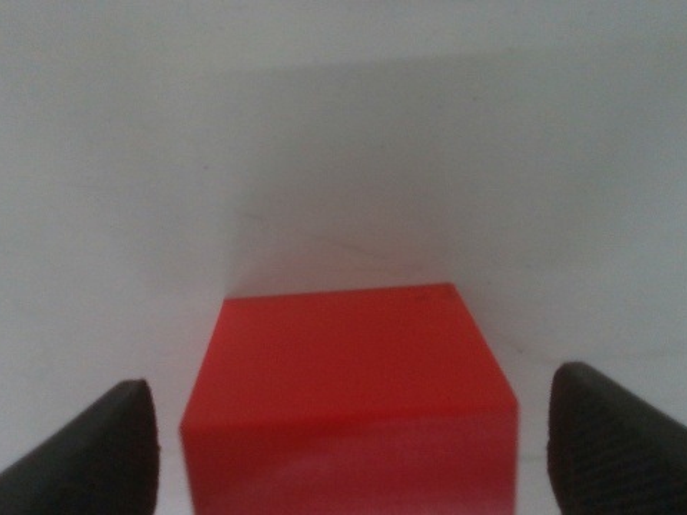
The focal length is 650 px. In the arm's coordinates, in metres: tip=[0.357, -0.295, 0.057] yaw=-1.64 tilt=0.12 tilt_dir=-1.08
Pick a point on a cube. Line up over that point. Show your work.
Cube: at (349, 394)
Going straight down, the gripper lands at: (360, 426)
Offset right in the picture ≈ -0.003 m
Offset up in the picture ≈ 0.014 m
Picture right, in the arm's axes = (cos(yaw), sin(yaw)) = (cos(-1.64), sin(-1.64)) = (-0.069, -0.998)
Picture up, in the arm's axes = (-sin(yaw), cos(yaw)) = (0.998, -0.069)
Move = offset right × picture right + offset up × picture up = -0.003 × (-0.069, -0.998) + 0.014 × (0.998, -0.069) = (0.014, 0.002) m
Goal = tip + move = (0.357, -0.295) + (0.014, 0.002) = (0.371, -0.293) m
Distance to move = √(0.014² + 0.002²) = 0.014 m
Lined up to begin with (within 0.02 m)? 0.014 < 0.02, so yes
